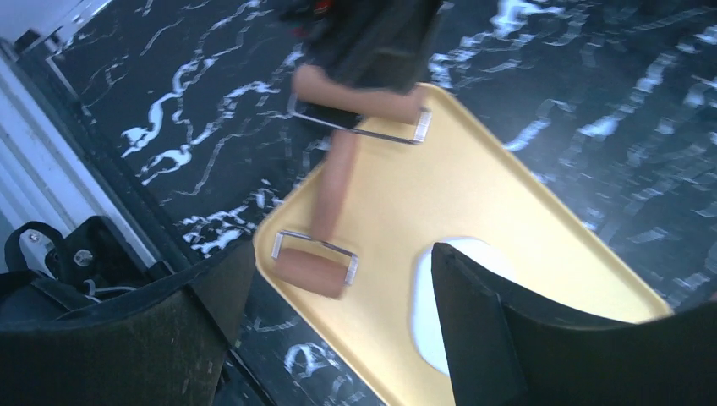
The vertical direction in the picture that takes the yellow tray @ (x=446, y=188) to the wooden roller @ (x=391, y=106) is up.
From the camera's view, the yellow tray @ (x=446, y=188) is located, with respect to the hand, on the right.
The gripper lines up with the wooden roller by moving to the right.
